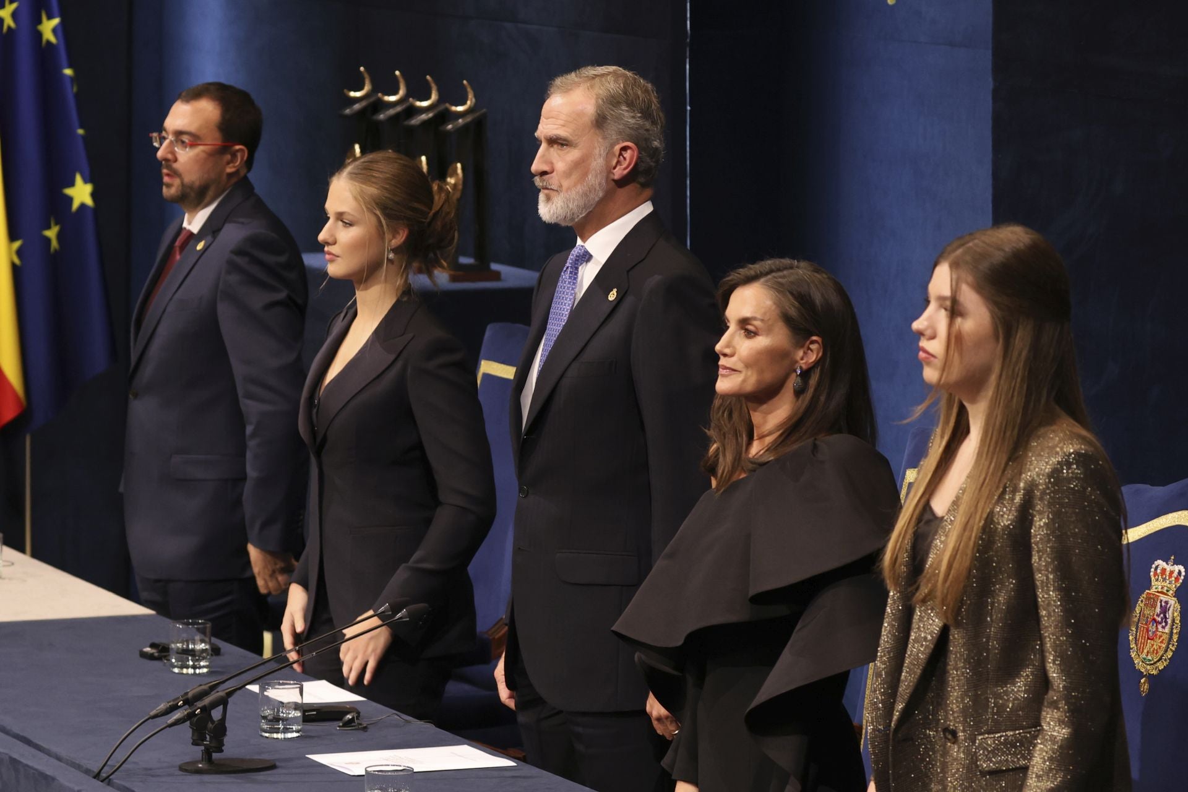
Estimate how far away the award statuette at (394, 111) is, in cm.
1139.1
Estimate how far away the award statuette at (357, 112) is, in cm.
1143.0
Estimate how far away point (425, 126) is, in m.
11.266
